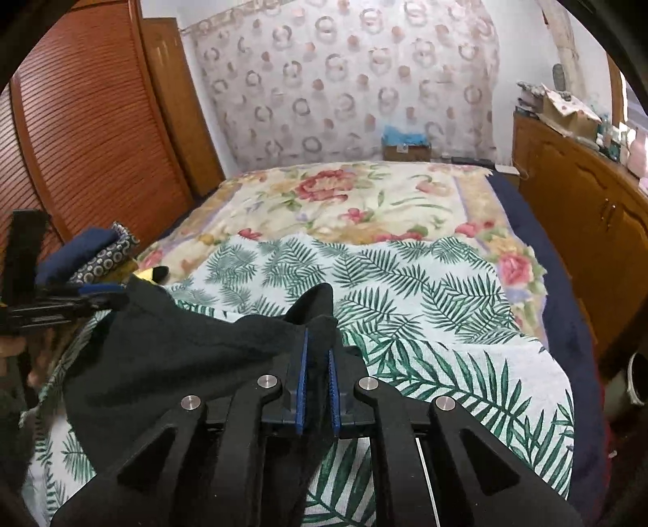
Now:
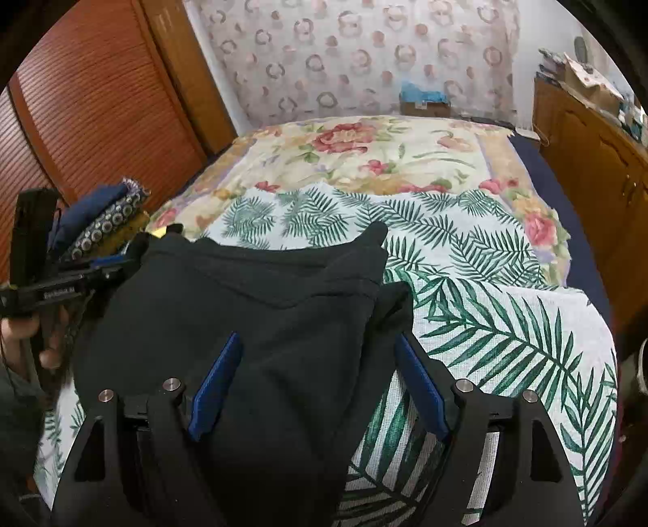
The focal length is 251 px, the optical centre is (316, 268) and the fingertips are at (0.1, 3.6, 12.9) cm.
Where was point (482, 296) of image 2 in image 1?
[428, 354]
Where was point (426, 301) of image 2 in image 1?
[375, 361]
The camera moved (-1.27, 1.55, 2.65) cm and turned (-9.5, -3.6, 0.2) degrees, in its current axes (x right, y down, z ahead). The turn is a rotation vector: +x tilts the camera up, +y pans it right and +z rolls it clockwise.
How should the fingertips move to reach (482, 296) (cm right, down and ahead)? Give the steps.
Match in image 1: (428, 354)
Lens distortion: too large to triangulate
Depth ≈ 11.8 cm
Right of the camera ≈ 9.3 cm
Down from the camera ≈ 1.6 cm
From the fingertips = (right, down, depth) − fingertips = (9.3, 1.6, 11.8) − (0.1, 3.6, 12.9) = (9.2, -2.0, -1.1) cm
Between the fingers? no
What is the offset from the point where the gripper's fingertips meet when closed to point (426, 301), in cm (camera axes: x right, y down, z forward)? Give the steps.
Match in image 1: (375, 361)
Lens distortion: too large to triangulate
Depth ≈ 12.7 cm
Right of the camera ≈ 6.0 cm
Down from the camera ≈ 1.8 cm
From the fingertips = (right, down, depth) − fingertips = (6.0, 1.8, 12.7) − (0.1, 3.6, 12.9) = (5.9, -1.8, -0.2) cm
Between the fingers? no
